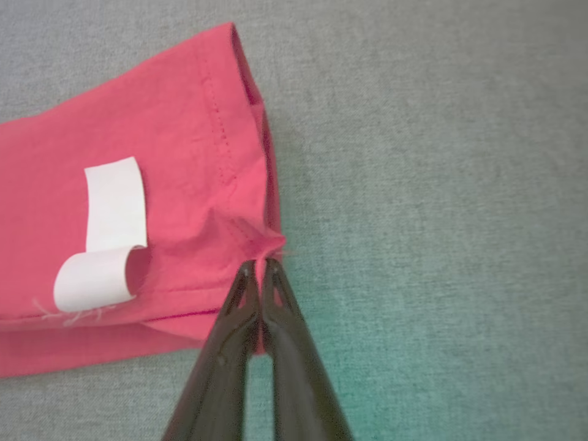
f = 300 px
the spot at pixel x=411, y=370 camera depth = 12 centimeters
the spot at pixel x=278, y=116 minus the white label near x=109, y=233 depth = 3 centimeters
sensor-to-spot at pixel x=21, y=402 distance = 11 centimeters
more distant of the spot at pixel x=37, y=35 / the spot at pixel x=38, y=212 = the spot at pixel x=37, y=35
